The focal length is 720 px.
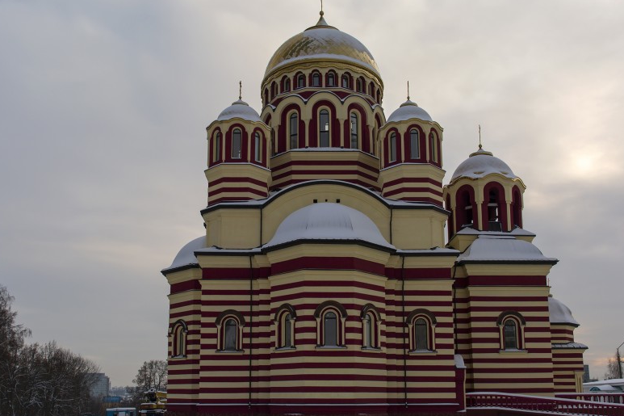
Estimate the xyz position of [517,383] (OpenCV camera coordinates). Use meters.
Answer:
(7.56, 6.42, 26.56)

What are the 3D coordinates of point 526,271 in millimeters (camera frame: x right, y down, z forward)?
(8220, 2405, 27600)

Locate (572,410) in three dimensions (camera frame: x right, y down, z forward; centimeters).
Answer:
(875, 679, 2429)

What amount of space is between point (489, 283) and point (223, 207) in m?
10.6

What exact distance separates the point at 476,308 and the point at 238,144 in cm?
1089

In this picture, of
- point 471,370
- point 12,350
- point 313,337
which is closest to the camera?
point 313,337

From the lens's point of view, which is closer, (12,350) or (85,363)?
(12,350)

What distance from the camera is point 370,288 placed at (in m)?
22.6

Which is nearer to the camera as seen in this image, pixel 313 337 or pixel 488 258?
pixel 313 337

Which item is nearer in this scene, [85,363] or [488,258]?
[488,258]

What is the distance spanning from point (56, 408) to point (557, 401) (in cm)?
3766

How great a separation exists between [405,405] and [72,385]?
41.7 metres

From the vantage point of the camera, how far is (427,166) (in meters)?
26.4

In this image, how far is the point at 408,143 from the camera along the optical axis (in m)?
26.7

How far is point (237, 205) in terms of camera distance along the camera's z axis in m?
25.2

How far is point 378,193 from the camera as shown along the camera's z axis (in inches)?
1097

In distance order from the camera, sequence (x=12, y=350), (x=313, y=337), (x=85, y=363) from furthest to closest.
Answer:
1. (x=85, y=363)
2. (x=12, y=350)
3. (x=313, y=337)

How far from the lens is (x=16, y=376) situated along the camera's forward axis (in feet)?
127

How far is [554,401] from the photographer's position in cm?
2453

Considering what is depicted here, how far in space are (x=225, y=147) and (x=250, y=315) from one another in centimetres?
644

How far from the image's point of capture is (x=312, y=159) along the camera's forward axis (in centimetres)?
2865

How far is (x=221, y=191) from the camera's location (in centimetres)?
2636

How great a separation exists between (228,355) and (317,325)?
383cm
